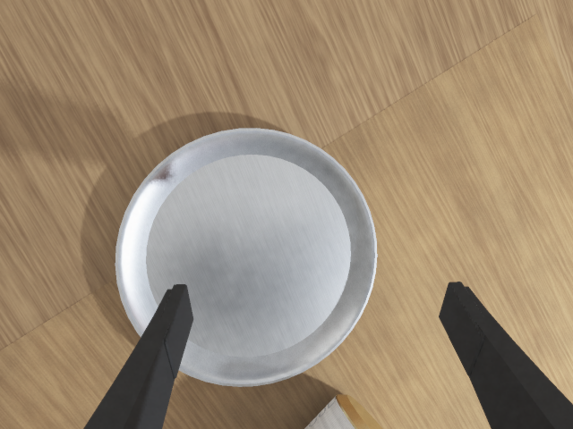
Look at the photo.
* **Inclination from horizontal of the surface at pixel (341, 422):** 75°
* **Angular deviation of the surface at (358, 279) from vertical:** 62°
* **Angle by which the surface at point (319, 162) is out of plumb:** 58°
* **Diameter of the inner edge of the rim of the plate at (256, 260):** 0.13 m
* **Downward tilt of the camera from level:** 78°
